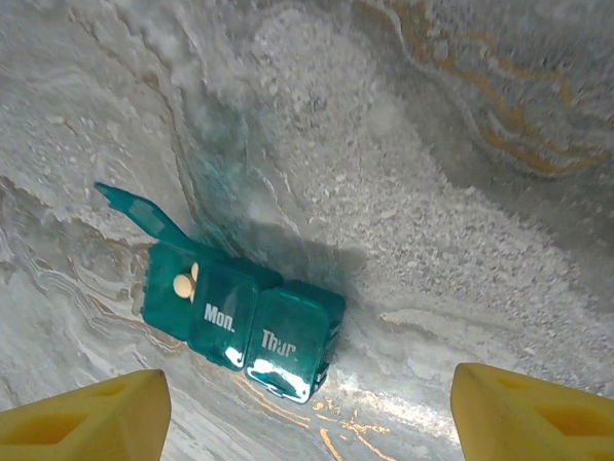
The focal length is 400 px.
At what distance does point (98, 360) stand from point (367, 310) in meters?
0.165

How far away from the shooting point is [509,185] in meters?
0.133

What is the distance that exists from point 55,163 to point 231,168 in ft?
0.388

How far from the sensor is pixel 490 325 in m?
0.140

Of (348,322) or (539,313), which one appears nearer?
(539,313)

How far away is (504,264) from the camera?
13.6cm

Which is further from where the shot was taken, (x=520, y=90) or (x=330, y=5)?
(x=330, y=5)

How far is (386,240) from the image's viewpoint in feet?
0.497

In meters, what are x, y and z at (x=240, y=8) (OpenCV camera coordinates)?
(-0.028, -0.091, 0.165)

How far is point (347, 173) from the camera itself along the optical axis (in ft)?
0.508

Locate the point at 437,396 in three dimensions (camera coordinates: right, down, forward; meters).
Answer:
(0.049, 0.063, 0.150)

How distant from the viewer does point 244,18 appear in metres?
0.165

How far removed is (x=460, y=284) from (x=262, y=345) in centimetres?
7.6

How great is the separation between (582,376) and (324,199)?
0.107m

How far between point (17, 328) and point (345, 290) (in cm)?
22.7

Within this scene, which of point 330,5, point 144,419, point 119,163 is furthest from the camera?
point 119,163

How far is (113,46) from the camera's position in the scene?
195 millimetres

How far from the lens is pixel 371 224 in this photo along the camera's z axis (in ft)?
0.502

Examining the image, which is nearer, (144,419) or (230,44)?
(144,419)

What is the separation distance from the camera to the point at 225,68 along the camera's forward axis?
0.562ft

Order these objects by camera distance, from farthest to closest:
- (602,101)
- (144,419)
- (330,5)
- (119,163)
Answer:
(119,163) → (330,5) → (602,101) → (144,419)

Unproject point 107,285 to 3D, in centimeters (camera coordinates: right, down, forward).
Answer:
(-10.9, 3.0, 21.7)

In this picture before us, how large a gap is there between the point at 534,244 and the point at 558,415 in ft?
0.242
